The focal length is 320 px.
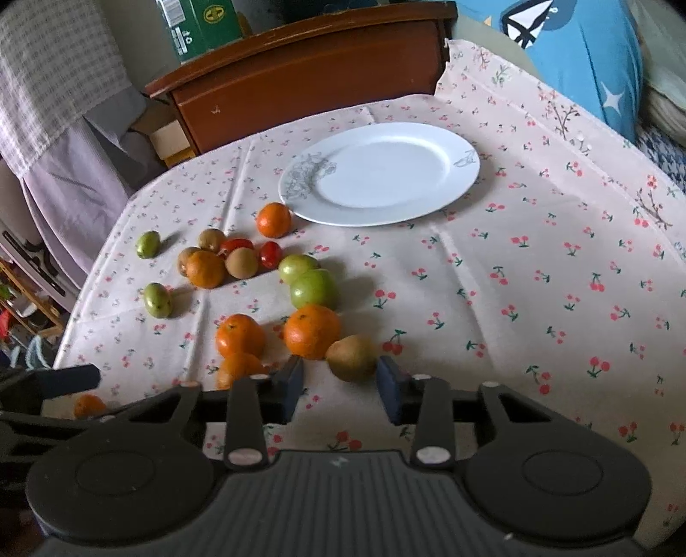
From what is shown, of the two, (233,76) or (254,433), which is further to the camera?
(233,76)

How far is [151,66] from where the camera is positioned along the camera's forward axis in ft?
2.059

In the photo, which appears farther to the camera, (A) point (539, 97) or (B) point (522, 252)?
(A) point (539, 97)

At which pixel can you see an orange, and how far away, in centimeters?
[312, 330], 17.7 centimeters

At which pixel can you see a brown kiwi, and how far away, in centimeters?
[353, 357], 16.1 centimeters

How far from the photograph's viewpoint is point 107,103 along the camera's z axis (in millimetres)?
471

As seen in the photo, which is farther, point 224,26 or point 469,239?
point 224,26

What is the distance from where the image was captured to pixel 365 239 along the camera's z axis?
0.817 ft

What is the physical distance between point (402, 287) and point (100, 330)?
0.300 metres

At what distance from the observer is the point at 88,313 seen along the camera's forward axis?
0.287 m

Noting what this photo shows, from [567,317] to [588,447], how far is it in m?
0.145

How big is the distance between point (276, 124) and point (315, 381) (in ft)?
1.430

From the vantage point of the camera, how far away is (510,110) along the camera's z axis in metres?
0.280

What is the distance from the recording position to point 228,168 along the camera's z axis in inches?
16.36

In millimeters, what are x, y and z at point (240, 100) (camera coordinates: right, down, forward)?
(-154, -293, 422)

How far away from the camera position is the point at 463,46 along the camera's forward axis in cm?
32.6

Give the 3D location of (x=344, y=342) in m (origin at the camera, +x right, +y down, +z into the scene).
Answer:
(0.003, 0.029, 0.166)

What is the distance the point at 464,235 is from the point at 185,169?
0.449 metres

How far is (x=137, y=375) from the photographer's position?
0.705ft
